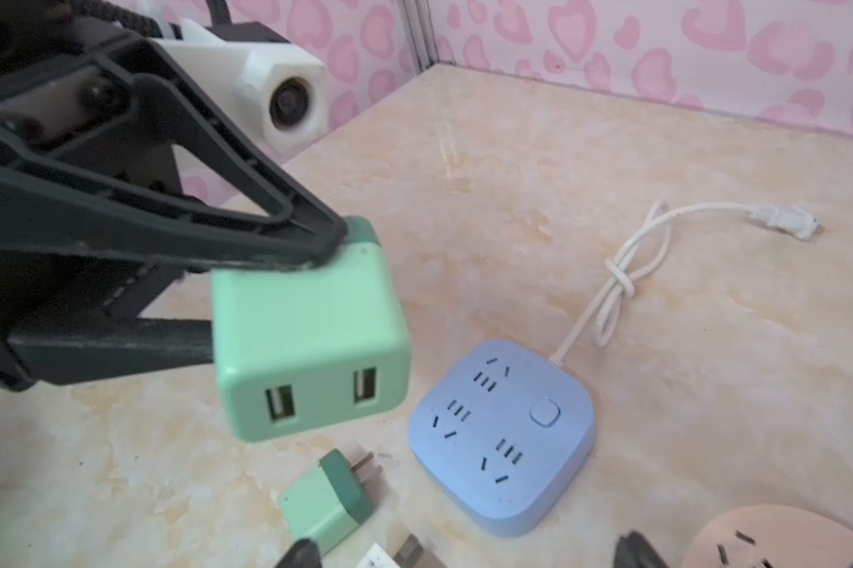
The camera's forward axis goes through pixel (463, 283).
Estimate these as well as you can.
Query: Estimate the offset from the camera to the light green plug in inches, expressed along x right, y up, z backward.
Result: (-1.3, -0.3, -3.8)
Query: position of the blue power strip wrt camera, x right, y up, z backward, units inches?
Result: (0.9, -3.0, -11.0)
